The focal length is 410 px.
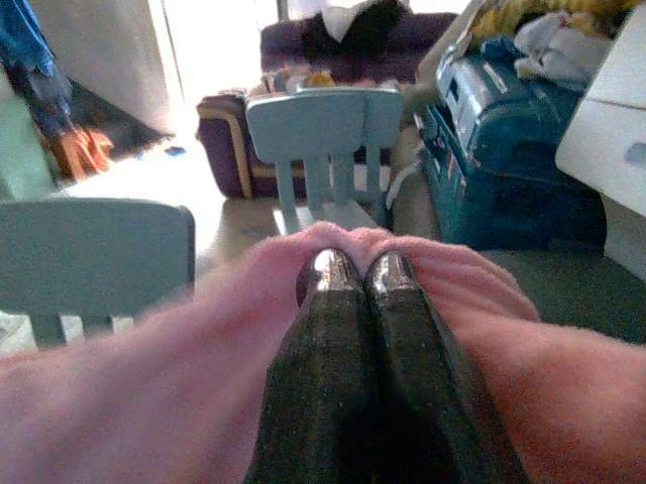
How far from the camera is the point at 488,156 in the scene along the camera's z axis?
63.3 centimetres

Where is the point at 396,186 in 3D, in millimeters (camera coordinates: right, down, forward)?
(228, -155, 1312)

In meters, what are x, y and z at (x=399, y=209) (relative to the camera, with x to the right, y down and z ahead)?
(0.219, -0.075, 1.214)

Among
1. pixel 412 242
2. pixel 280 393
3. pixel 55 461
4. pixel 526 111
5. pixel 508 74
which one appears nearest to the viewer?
pixel 280 393

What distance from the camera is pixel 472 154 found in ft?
2.12

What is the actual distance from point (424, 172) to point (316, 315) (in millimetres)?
1192

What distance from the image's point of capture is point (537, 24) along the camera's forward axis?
704 millimetres

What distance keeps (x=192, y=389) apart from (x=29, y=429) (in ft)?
0.11

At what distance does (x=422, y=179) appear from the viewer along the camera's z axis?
3.927ft

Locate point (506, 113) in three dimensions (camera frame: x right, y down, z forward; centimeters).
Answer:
(27.2, -18.2, 61.7)

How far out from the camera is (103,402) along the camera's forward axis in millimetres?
88

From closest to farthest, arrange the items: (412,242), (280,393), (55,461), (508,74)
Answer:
(280,393) < (55,461) < (412,242) < (508,74)

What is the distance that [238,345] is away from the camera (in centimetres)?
9.7

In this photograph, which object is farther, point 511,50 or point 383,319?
point 511,50

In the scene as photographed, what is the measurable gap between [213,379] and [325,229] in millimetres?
46

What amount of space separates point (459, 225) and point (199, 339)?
663mm

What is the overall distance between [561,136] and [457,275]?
586mm

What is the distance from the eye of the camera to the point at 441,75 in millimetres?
1040

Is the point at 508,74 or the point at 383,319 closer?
the point at 383,319

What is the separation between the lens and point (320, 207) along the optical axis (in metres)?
1.43

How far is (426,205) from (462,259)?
95.6 cm

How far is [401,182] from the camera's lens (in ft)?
4.26

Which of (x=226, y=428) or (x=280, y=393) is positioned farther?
(x=226, y=428)
